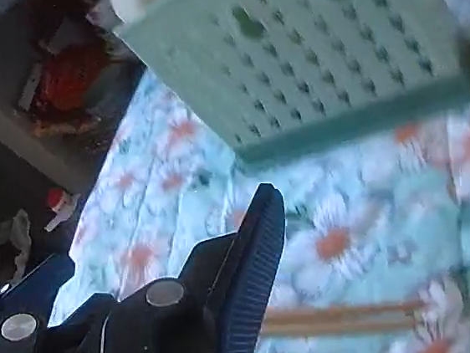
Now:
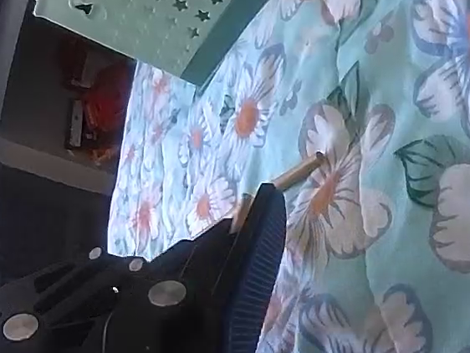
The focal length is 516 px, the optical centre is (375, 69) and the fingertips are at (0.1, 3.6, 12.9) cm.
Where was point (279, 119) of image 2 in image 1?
[385, 268]
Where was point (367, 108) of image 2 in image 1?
out of view
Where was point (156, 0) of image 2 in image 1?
[259, 84]
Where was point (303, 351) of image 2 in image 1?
out of view
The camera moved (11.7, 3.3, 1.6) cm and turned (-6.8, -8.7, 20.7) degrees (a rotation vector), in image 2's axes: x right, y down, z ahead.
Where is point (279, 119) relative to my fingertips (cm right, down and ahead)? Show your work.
Same point in image 1: (385, 268)
Lens distortion: noticeable, but triangulation still works here
Without the rotation = (385, 268) rotated by (6.8, 8.7, -20.7) degrees = (519, 176)
Parallax in x = 519 - 279 = 240 px
Pixels from centre = 519 - 375 = 144 px
Depth = (focal length * move right - pixels from centre * move ahead) / parallax = (516 * 11.7 - 144 * 1.6) / 240 = (6037.2 - 230.4) / 240 = 5806.8 / 240 = 24.2 cm
Right of the camera = (x - centre x) * depth / focal length = (279 - 375) * 24.2 / 516 = -4.5 cm
Down from the camera = (y - centre y) * depth / focal length = (119 - 69) * 24.2 / 516 = 2.3 cm
From the fingertips = (right, down, depth) - fingertips = (-4.5, 2.3, 24.2) - (0.1, 3.6, 12.9) = (-4.6, -1.3, 11.3) cm
Between the fingers? no
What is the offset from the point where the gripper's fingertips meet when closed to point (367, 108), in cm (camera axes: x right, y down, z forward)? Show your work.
Same point in image 1: out of view, so can't triangulate
Estimated depth ~ 19.9 cm
Right of the camera = (x - centre x) * depth / focal length = (367 - 375) * 19.9 / 516 = -0.3 cm
Down from the camera = (y - centre y) * depth / focal length = (108 - 69) * 19.9 / 516 = 1.5 cm
From the fingertips = (right, down, depth) - fingertips = (-0.3, 1.5, 19.9) - (0.1, 3.6, 12.9) = (-0.4, -2.1, 7.0) cm
Between the fingers? no
